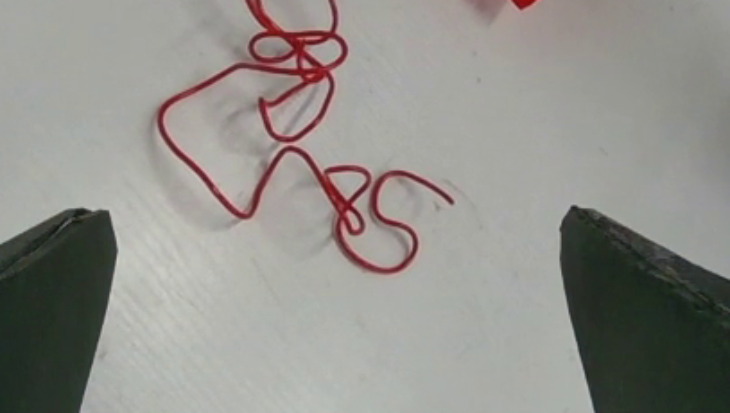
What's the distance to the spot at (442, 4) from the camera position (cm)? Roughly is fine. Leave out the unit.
44
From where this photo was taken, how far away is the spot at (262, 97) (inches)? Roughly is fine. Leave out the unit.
14
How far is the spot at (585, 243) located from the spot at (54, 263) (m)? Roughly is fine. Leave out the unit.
0.09
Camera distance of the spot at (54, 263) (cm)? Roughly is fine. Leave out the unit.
12
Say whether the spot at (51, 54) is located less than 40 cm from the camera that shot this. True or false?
true
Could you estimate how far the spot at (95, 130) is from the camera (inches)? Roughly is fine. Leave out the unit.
13
